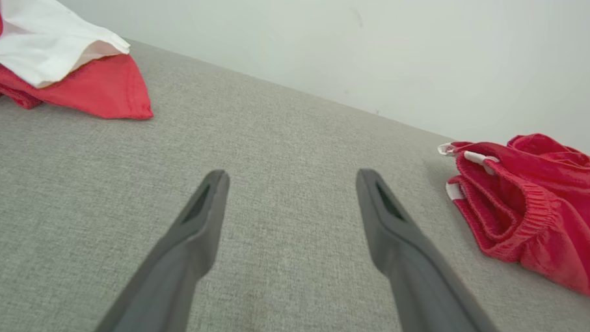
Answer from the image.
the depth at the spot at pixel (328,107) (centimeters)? About 39.4 cm
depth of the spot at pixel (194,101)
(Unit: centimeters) About 29.1 cm
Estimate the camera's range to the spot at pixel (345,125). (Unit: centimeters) About 35.8 cm
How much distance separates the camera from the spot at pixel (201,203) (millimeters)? About 88 mm
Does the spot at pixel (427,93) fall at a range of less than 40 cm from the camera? No
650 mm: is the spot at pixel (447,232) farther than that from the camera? No
